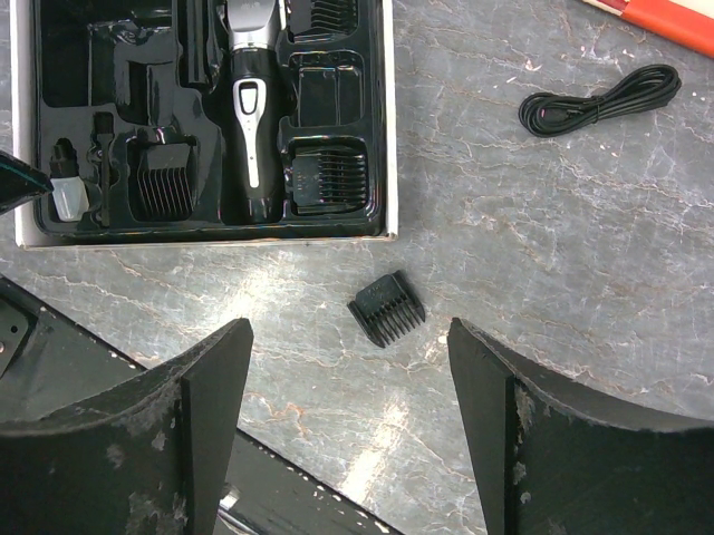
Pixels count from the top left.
Q: In the camera image, is it false that the black-and-silver clipper at (248, 112) isn't on the loose black comb guard at (386, 308)'s right?
A: No
Q: With the photo rotated by one half turn, is the loose black comb guard at (386, 308) to the left or right of the black-and-silver clipper at (248, 112)?
A: Left
